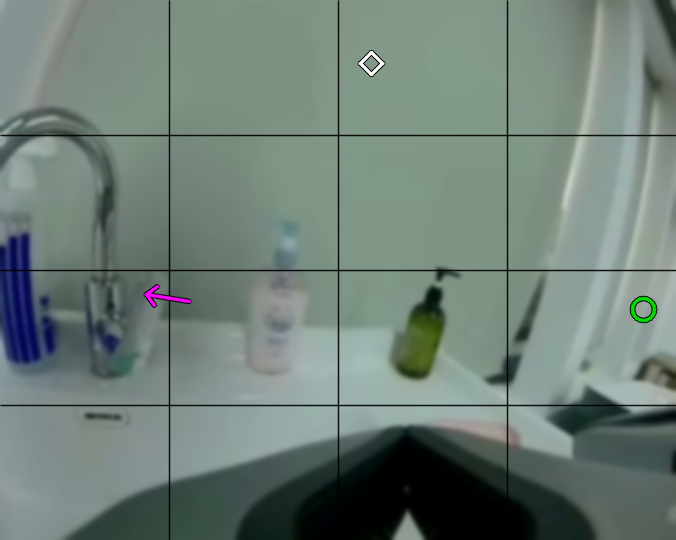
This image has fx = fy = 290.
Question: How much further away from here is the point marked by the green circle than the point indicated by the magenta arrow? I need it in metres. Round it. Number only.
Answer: 0.99

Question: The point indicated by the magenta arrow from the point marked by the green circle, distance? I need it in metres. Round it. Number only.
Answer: 2.35

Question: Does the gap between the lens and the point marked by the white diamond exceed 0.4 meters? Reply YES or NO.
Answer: YES

